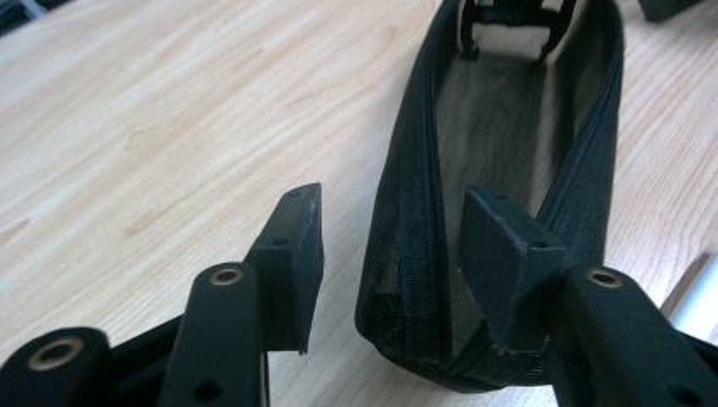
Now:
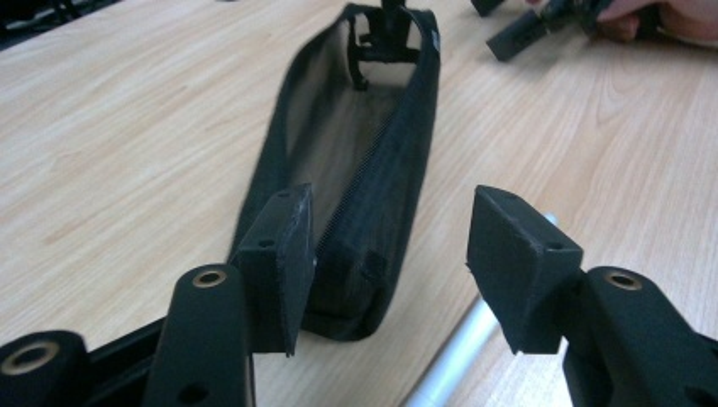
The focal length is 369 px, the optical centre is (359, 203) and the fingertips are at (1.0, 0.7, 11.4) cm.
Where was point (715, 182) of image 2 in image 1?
out of view
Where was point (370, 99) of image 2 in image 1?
[482, 71]
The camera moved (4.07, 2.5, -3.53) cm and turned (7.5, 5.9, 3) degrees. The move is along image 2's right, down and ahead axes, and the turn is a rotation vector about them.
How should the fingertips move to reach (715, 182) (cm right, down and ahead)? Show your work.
In image 1: out of view, so can't triangulate
Depth by eye ≈ 22.5 cm
Right of the camera ≈ 21.9 cm
Down from the camera ≈ -1.3 cm
From the fingertips = (right, down, depth) − fingertips = (21.9, -1.3, 22.5) − (1.0, 0.7, 11.4) = (20.9, -2.0, 11.1) cm
Would the fingertips close on that exact spot? no
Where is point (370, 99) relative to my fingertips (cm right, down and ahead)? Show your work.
In image 1: (482, 71)
Lens distortion: small
With the camera's turn undone = (482, 71) rotated by (-7.5, -5.9, -3) degrees = (432, 121)
Parallax in x = 432 − 370 = 62 px
Pixels from centre = 432 − 359 = 73 px
Depth = (focal length × move right − pixels from centre × move ahead) ÷ parallax = (369 × 4.07 − 73 × (-3.53)) ÷ 62 = (1501.83 − (-257.69)) ÷ 62 = 1759.52 ÷ 62 = 28.4 cm
Right of the camera = (x − centre x) × depth ÷ focal length = (370 − 359) × 28.4 ÷ 369 = 0.8 cm
Down from the camera = (y − centre y) × depth ÷ focal length = (99 − 203) × 28.4 ÷ 369 = -8.0 cm
From the fingertips = (right, down, depth) − fingertips = (0.8, -8.0, 28.4) − (1.0, 0.7, 11.4) = (-0.2, -8.7, 17.0) cm
Would the fingertips close on that exact spot? no
